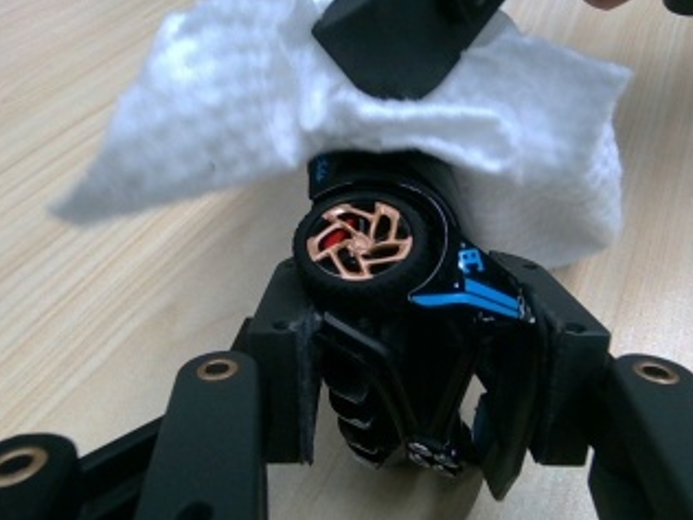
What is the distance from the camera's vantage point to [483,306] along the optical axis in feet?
0.25

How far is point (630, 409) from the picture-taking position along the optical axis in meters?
0.06

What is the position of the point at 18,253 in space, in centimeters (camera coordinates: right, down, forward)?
(-11.7, -0.2, 17.3)

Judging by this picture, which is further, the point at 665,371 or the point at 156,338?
the point at 156,338

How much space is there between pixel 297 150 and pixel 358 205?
15mm

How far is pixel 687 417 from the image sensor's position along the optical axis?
0.06 metres

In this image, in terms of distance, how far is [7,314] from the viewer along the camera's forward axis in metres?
0.16

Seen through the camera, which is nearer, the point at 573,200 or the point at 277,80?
the point at 277,80

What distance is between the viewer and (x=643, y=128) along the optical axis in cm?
19.0

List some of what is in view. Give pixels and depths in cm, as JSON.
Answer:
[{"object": "black toy car", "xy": [393, 253], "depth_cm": 7.9}]

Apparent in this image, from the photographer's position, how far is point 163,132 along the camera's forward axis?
0.247 ft

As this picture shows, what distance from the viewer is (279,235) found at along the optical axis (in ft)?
0.55

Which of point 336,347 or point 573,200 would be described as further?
point 573,200

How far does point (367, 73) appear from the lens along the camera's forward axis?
8.3 centimetres

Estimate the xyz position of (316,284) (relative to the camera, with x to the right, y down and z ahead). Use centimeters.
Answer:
(-0.5, 0.4, 7.7)

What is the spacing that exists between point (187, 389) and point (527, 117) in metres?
0.08

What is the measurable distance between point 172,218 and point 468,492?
0.441ft

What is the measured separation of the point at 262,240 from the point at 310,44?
95 millimetres
